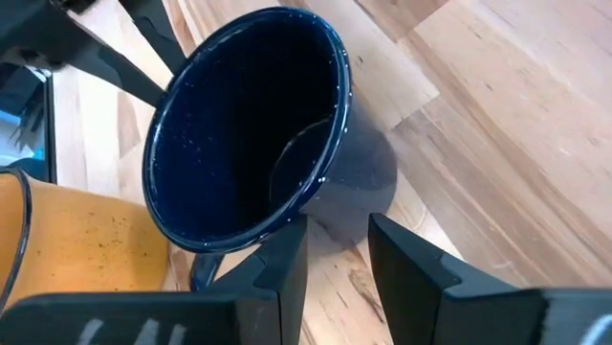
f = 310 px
If the amber mug at pixel (83,244) were pushed a little toward the right edge of the frame, would it get farther from the centre? no
Treated as a south-up map, would the black mug at pixel (264,149) lie to the north of the amber mug at pixel (83,244)? no
If the two vertical halves of the frame changed places, would the amber mug at pixel (83,244) be found to the right of the centre line? yes
To extend this photo's scene beyond the black mug at pixel (264,149), continuing away from the gripper, should I add canvas on the left or right edge? left
Hand placement for shoving the black mug at pixel (264,149) toward the gripper: left or right side of it, from the camera's view? left
